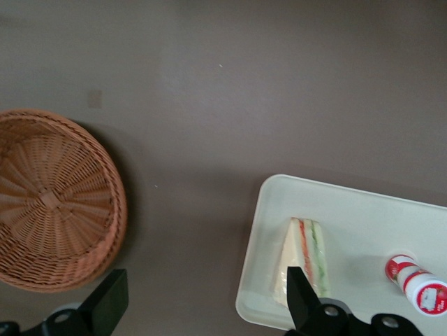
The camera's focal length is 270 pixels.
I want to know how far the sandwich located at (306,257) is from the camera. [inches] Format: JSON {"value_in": 15.9}
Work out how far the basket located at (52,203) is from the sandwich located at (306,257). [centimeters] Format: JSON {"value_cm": 42.6}
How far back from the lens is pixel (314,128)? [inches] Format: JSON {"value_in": 16.9}
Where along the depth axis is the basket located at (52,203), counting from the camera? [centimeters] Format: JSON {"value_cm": 45.9}
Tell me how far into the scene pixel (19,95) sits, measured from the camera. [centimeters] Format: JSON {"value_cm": 45.7}
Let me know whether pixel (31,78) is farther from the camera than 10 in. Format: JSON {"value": true}
